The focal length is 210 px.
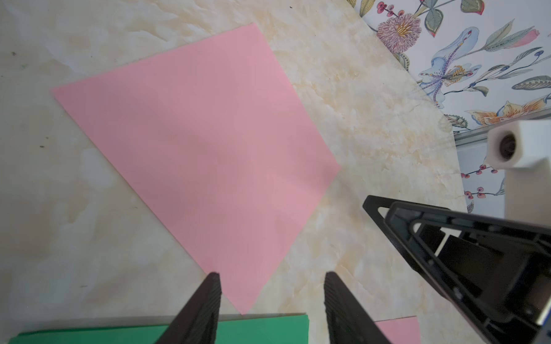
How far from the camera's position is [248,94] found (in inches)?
8.01

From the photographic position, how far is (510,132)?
0.156 meters

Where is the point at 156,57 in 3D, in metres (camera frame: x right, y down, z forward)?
(-0.092, -0.083, 0.158)

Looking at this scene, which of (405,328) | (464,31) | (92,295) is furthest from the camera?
(464,31)

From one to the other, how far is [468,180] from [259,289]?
78.7 cm

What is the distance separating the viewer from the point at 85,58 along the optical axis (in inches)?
5.19

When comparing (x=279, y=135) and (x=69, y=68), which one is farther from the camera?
(x=279, y=135)

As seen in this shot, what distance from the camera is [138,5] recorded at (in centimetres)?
15.7

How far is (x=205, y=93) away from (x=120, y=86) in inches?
2.35

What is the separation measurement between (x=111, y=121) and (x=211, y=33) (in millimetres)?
117

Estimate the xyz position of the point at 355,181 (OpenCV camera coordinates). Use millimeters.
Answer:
(109, 12, 283)

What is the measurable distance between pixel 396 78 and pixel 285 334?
49.1 centimetres

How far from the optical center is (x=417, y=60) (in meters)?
0.475

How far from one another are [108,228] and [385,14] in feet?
1.714

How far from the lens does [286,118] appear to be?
22.8cm

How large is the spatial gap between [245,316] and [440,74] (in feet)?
2.069

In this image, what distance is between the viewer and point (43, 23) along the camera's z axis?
123mm

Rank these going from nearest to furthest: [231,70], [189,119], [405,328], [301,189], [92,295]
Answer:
[92,295]
[189,119]
[231,70]
[301,189]
[405,328]

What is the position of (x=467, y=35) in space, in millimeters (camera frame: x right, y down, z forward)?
(383, -256, 412)

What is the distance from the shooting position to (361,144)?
31.0 centimetres

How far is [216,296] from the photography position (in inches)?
3.56

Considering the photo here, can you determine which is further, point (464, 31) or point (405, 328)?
point (464, 31)

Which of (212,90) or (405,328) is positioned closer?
(212,90)
